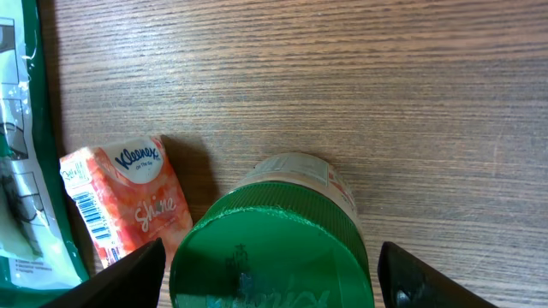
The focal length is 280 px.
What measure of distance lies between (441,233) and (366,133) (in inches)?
2.72

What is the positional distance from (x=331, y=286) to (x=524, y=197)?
0.419 feet

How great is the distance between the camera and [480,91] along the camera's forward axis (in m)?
0.135

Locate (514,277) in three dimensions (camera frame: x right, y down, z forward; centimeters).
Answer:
(13.1, 6.7, 14.8)

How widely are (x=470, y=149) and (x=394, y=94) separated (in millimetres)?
48

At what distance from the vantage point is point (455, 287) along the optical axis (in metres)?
0.063

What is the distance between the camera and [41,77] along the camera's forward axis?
0.582ft

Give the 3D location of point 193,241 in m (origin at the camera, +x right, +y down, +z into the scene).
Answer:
(-0.024, 0.027, 0.085)

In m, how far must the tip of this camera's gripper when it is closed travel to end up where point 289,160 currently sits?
0.053

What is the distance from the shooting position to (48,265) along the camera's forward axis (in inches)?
8.02

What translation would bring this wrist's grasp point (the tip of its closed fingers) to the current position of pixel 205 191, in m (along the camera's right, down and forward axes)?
(-0.042, -0.011, 0.082)

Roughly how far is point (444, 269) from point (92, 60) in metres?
0.247

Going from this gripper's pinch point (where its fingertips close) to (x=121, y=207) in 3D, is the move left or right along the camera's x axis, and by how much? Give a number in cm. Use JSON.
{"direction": "left", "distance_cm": 7.1}

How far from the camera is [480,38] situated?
0.431 feet

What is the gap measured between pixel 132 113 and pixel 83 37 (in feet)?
0.188

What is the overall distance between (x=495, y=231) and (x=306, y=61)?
5.33 inches

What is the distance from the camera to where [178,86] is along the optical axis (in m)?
0.167

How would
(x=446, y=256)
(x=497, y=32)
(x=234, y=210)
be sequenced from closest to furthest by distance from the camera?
(x=234, y=210), (x=497, y=32), (x=446, y=256)

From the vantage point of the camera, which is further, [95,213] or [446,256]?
[446,256]

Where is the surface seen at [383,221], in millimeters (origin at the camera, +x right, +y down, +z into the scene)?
(63, 38, 157)

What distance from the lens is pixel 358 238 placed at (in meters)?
0.090

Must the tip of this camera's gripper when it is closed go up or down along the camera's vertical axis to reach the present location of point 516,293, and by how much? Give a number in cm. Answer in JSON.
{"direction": "down", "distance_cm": 4.1}

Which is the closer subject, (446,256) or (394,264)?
(394,264)

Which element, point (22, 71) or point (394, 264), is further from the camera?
point (22, 71)

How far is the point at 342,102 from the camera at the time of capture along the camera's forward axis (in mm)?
150

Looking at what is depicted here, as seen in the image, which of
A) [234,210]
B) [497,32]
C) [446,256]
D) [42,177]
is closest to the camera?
[234,210]

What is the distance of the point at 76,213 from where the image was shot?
20.1 centimetres
